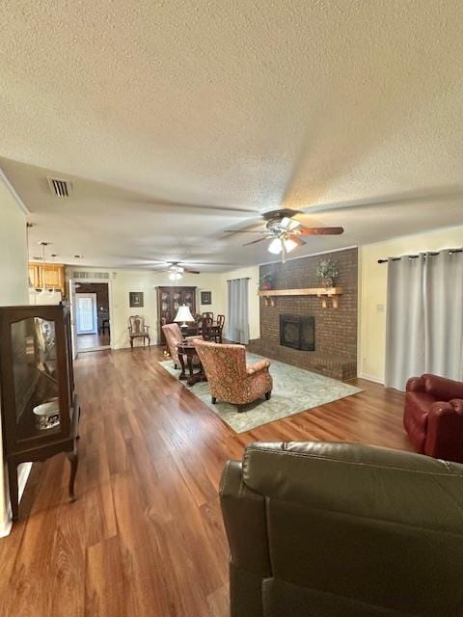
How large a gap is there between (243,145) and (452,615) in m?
2.01

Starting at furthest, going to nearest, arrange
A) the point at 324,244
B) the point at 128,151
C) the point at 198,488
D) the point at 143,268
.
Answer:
the point at 143,268 → the point at 324,244 → the point at 198,488 → the point at 128,151

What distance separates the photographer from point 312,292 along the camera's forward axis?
532 centimetres

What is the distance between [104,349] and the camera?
753cm

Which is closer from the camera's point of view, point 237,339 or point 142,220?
point 142,220

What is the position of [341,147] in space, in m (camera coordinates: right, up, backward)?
(0.65, 0.94, -1.49)

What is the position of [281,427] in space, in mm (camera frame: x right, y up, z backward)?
(574, -1376, -2938)

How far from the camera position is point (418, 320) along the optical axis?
3785 millimetres

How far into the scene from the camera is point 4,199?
184 centimetres

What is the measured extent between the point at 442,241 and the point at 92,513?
4913mm

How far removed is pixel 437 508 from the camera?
668 millimetres

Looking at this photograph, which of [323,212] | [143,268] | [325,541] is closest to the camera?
[325,541]

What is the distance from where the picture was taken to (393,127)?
1.33 metres

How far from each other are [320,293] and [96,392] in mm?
4430

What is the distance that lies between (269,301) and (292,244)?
157 inches

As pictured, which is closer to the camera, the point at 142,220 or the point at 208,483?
the point at 208,483

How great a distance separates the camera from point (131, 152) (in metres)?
1.51

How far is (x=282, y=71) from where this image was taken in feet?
3.24

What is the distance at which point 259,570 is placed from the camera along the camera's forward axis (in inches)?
34.1

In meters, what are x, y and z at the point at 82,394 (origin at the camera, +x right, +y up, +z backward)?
(-2.36, -1.37, -4.03)

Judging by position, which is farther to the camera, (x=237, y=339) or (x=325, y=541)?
(x=237, y=339)

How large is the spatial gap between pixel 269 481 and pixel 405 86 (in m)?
1.61

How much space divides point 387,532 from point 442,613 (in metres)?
0.30
